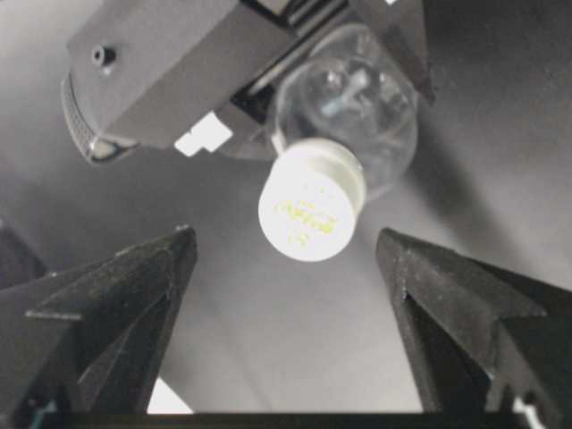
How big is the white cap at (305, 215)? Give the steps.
Physical size ≈ 4.3 cm
Opposite edges: (291, 257), (333, 141)
Size in pixels = √((333 − 291)² + (257 − 141)²) = 123 px
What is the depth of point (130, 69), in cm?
16.8
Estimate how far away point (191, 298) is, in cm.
46.5
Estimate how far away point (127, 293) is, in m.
0.11
